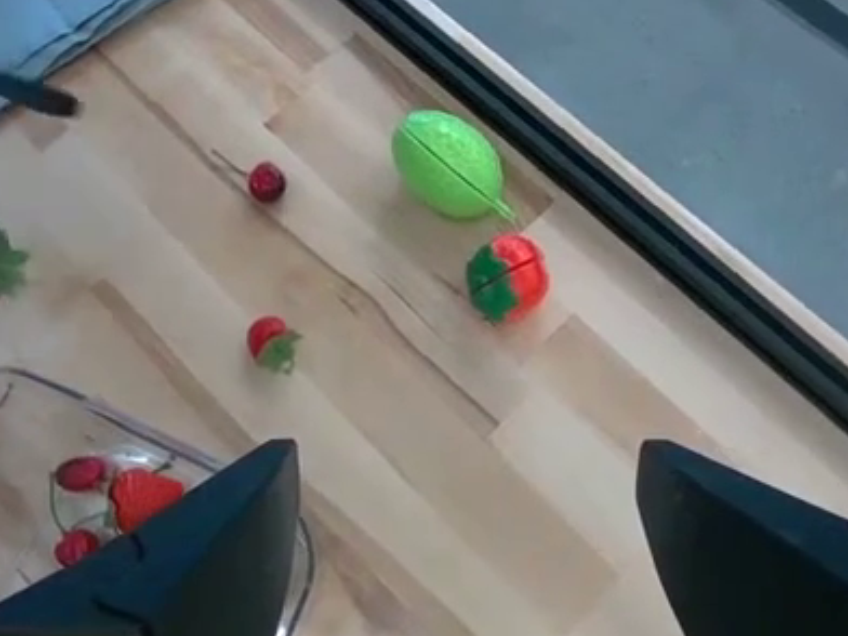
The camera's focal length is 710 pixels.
Scanning the image like a line of Arabic text, which would you come to first, the green fruit seen at (440, 148) or the red berry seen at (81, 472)? The green fruit
In image pixels, stepping by dx = x of the green fruit seen at (440, 148) minus x of the red strawberry seen at (143, 492) moves you which way, left or right? Right
